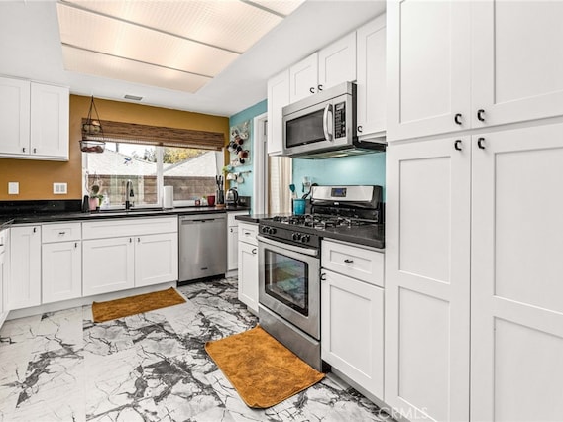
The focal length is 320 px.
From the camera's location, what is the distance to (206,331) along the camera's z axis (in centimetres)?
279

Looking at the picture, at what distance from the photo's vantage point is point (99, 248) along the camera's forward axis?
3.48 m

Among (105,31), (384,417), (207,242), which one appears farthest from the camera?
(207,242)

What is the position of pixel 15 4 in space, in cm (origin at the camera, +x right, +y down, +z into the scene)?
(-167, -130, 204)

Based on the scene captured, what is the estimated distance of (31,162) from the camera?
12.0 feet

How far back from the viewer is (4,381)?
6.76 feet

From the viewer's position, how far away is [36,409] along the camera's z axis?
181 cm

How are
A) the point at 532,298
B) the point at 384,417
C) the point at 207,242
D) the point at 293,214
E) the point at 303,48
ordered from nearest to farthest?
the point at 532,298, the point at 384,417, the point at 303,48, the point at 293,214, the point at 207,242

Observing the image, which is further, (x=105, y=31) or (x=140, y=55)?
(x=140, y=55)

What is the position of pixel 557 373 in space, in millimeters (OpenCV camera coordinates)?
(926, 547, 1074)

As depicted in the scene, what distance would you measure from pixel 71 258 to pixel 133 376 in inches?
71.1

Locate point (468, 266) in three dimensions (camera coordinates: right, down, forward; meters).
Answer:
(0.76, 0.23, 1.31)

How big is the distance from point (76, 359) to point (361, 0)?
3106 mm

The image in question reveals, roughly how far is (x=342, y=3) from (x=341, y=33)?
350 mm

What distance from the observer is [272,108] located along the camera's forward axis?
3282mm

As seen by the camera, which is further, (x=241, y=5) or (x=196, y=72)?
(x=196, y=72)

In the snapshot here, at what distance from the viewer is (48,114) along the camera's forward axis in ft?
11.3

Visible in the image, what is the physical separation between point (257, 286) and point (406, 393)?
164cm

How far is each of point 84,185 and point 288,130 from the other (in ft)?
9.01

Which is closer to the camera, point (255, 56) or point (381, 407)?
point (381, 407)

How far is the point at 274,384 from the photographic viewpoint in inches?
79.1

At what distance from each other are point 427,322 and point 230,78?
114 inches

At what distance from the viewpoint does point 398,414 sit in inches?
64.1
